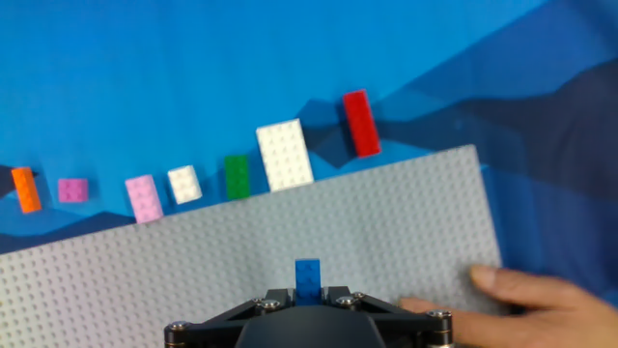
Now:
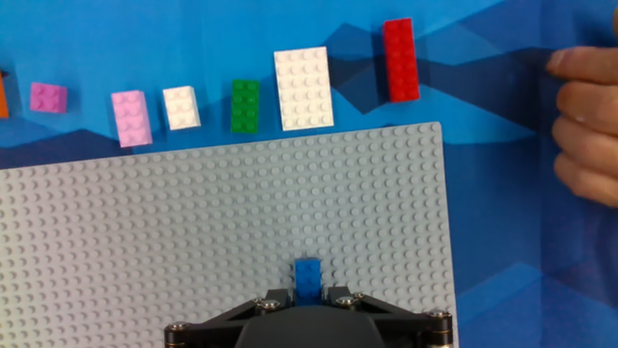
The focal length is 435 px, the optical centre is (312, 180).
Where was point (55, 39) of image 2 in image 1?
[74, 140]
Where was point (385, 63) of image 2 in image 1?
[350, 126]
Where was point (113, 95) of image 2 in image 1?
[127, 181]
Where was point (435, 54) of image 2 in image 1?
[390, 113]
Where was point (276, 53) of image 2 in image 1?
[258, 130]
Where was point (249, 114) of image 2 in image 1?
[241, 183]
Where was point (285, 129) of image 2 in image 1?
[272, 190]
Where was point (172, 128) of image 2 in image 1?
[178, 202]
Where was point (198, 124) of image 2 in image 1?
[200, 196]
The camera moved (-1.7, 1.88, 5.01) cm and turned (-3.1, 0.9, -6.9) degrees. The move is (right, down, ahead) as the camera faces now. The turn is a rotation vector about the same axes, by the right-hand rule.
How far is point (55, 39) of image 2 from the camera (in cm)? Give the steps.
Same point in image 1: (74, 140)
Lens distortion: small
With the camera's turn undone = (74, 140) rotated by (3.1, -0.9, 6.9) degrees = (71, 86)
Parallax in y = 86 − 39 = 47 px
Pixels from centre = 86 − 180 = -94 px
Depth = (focal length × move down − pixels from centre × move ahead) / parallax = (435 × 1.88 − (-94) × 5.01) / 47 = (817.8 − (-470.94)) / 47 = 1288.74 / 47 = 27.4 cm
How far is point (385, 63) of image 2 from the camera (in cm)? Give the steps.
Same point in image 1: (350, 126)
Lens distortion: small
With the camera's turn undone = (350, 126) rotated by (3.1, -0.9, 6.9) degrees = (351, 107)
Parallax in y = 107 − 63 = 44 px
Pixels from centre = 107 − 180 = -73 px
Depth = (focal length × move down − pixels from centre × move ahead) / parallax = (435 × 1.88 − (-73) × 5.01) / 44 = (817.8 − (-365.73)) / 44 = 1183.53 / 44 = 26.9 cm
